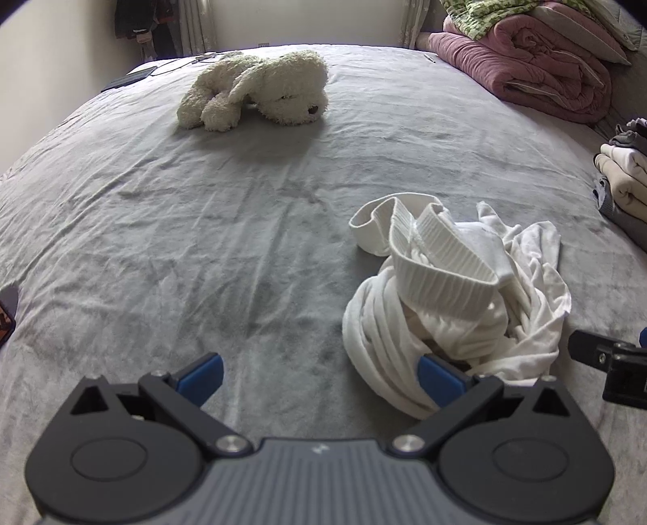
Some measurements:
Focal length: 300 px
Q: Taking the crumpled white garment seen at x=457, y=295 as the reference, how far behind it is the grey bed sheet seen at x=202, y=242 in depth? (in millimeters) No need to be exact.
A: roughly 117 millimeters
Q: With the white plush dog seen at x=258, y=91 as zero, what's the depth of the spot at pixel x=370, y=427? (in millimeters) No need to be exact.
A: roughly -214 millimeters
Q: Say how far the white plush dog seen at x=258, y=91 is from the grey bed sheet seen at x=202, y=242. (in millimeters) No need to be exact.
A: roughly 278 millimeters
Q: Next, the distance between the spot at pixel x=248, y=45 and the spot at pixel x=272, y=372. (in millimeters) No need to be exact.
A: roughly 2534 millimeters
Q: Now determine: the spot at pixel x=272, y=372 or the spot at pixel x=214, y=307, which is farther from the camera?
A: the spot at pixel x=214, y=307
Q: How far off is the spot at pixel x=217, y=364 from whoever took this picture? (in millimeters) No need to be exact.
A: roughly 134 millimeters
